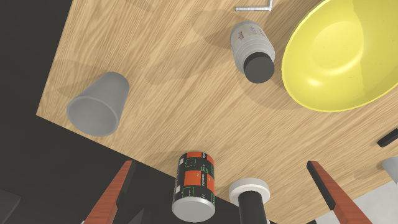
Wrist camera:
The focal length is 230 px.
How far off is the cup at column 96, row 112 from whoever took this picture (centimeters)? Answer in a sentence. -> The depth of the cup at column 96, row 112 is 34.3 cm.
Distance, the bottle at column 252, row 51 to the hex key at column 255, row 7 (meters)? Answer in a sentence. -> Measured point to point, the bottle at column 252, row 51 and the hex key at column 255, row 7 are 0.089 m apart.
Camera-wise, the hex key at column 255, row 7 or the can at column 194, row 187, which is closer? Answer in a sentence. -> The hex key at column 255, row 7 and the can at column 194, row 187 differ in depth, and the closer of them is the hex key.
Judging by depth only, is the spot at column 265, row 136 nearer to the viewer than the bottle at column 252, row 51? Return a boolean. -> false
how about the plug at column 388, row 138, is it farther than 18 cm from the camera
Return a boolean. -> true
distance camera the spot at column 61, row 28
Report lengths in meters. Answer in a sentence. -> The distance between the lens and the spot at column 61, row 28 is 1.068 m.
